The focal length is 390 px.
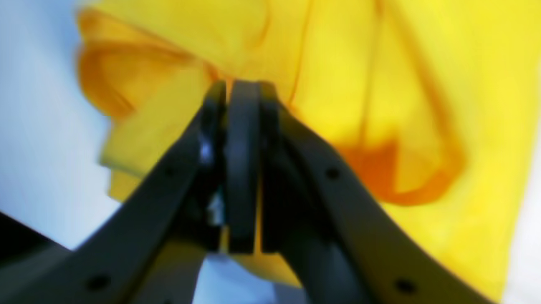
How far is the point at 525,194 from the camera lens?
7.11 inches

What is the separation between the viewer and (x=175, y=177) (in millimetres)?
82

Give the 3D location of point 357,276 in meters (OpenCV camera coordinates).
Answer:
(0.013, 0.019, 0.062)

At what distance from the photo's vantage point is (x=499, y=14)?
0.170 meters

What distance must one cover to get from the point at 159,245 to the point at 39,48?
0.260m

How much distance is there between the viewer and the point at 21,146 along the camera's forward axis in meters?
0.290

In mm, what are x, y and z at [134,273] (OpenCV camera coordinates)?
(-21, 19, 59)

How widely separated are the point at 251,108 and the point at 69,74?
0.216 meters

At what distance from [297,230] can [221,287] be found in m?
0.186

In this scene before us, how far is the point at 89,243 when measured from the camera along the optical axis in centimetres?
6.5

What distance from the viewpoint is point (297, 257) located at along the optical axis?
9.1 cm

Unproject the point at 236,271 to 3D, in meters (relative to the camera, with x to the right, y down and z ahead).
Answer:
(-0.022, 0.075, 0.248)

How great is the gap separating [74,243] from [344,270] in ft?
0.922

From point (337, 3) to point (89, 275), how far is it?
16.6 centimetres

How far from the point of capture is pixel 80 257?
6.3 centimetres

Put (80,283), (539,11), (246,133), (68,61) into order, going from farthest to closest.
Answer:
1. (68,61)
2. (539,11)
3. (246,133)
4. (80,283)

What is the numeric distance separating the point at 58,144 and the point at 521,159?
0.281 meters

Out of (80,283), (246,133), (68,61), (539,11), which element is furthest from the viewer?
(68,61)

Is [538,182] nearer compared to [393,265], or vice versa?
[393,265]

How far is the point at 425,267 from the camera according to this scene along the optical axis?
0.207 ft

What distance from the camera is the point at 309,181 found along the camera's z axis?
0.083 metres

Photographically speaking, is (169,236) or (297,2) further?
(297,2)
